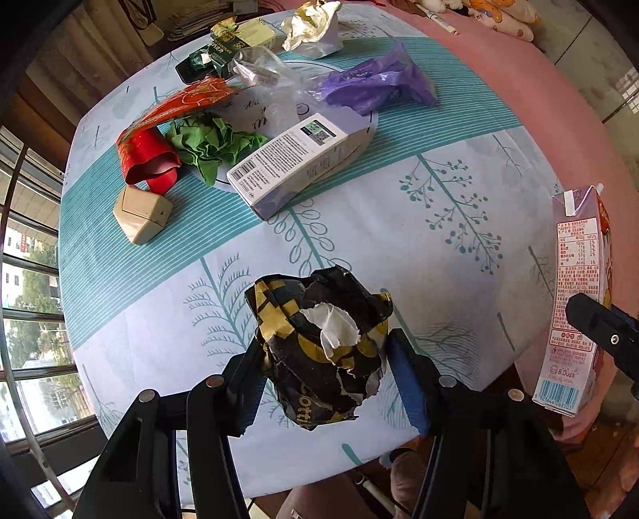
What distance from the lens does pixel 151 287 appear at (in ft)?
0.563

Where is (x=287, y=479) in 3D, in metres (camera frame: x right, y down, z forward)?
(-0.035, 0.171, 0.149)

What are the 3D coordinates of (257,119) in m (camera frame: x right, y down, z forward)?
(-0.072, -0.152, 0.201)

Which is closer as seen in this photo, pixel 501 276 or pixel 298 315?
pixel 298 315

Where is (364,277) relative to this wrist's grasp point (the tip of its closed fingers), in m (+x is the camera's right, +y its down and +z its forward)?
(0.025, -0.032, 0.050)

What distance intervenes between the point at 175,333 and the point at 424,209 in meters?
0.229

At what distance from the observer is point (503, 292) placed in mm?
184

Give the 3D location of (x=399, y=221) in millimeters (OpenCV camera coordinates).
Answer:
(55, -41, 189)

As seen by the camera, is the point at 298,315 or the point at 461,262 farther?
the point at 461,262

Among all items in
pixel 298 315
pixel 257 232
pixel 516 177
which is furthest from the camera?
pixel 516 177

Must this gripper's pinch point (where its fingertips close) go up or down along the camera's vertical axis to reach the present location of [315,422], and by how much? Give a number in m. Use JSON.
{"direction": "down", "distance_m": 0.029}

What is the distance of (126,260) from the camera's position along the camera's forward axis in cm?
17.4

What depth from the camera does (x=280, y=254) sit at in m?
0.181

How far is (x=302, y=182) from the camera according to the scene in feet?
0.581

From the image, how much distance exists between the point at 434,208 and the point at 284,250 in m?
0.129

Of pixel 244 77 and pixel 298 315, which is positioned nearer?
pixel 298 315

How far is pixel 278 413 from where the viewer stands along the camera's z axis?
0.160 m

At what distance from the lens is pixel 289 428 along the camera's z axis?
0.158m

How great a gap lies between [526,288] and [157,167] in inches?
14.23

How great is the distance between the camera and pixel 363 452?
0.157m

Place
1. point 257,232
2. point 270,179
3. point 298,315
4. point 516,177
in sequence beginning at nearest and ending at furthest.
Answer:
point 298,315
point 270,179
point 257,232
point 516,177

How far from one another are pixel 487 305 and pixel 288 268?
0.169 m

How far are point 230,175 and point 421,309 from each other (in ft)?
0.566

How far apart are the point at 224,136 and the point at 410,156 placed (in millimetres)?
165

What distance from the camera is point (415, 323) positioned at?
0.176 meters

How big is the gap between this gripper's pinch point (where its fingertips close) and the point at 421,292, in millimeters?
88

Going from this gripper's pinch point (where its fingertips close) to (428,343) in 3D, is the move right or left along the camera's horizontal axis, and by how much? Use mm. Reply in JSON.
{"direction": "right", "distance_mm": 75}
